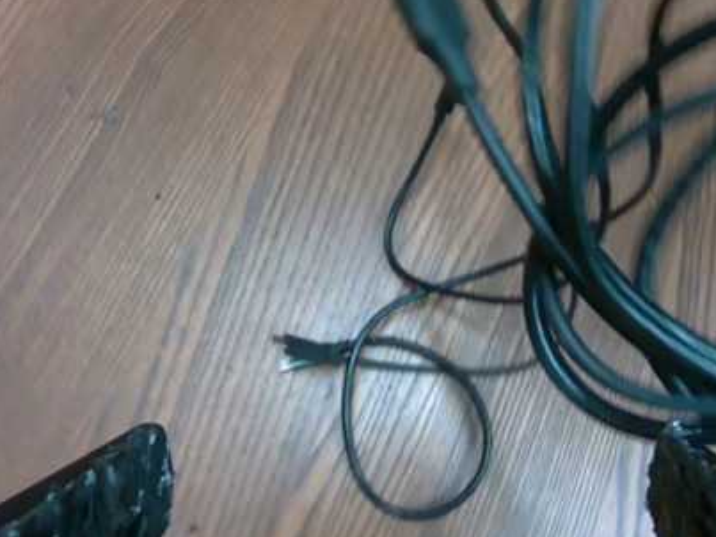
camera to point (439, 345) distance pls 13.5 inches, roughly.
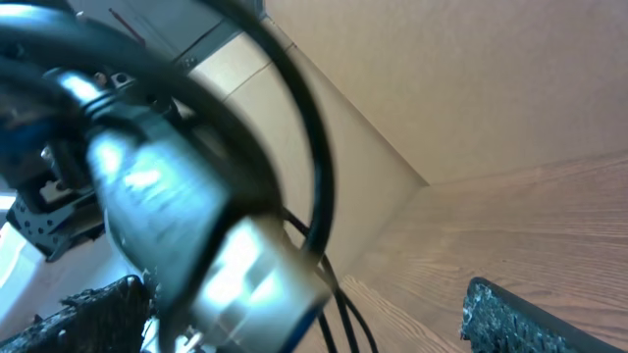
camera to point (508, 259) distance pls 19.1 inches, roughly.
